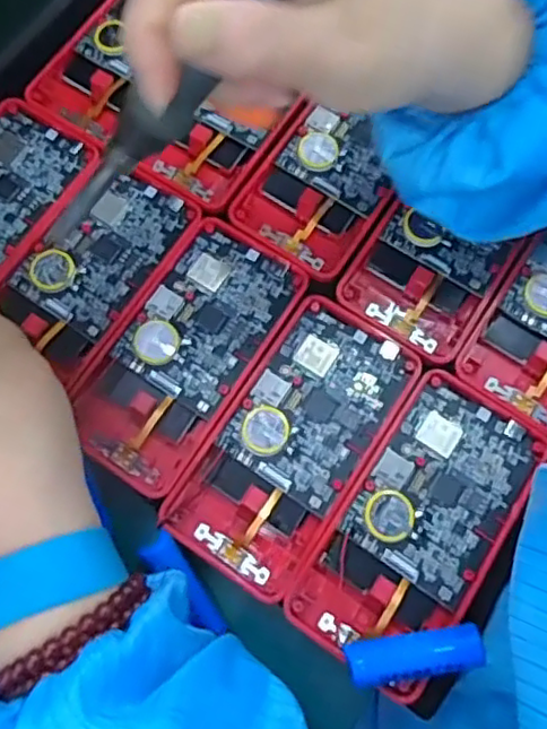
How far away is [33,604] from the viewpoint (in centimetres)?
23.0

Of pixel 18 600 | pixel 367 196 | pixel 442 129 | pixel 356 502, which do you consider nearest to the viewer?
pixel 18 600

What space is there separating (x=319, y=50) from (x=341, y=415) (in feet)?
0.536

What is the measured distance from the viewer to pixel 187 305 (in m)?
0.323

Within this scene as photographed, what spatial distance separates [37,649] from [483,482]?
18.5 cm

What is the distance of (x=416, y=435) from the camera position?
0.309 m

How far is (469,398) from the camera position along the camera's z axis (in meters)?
0.313

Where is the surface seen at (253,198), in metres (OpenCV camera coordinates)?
(-0.010, -0.083, 0.338)

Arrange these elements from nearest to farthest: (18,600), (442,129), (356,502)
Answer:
(18,600) < (442,129) < (356,502)

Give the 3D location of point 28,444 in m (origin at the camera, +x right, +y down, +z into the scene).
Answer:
(-0.084, 0.027, 0.241)

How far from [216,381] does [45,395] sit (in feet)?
0.269

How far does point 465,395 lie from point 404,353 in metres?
0.032

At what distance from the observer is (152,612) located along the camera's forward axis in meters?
0.229

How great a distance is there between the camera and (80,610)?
9.06 inches

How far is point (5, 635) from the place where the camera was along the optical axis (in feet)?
0.753

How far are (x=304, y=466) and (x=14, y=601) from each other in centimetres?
12.6

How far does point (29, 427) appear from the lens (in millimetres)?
245

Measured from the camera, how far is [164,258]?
1.078 ft

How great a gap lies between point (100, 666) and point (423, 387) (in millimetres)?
173

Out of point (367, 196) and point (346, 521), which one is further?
point (367, 196)

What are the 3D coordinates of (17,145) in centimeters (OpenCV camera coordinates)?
(-13.1, -11.2, 34.6)

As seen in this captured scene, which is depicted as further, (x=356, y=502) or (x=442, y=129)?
(x=356, y=502)
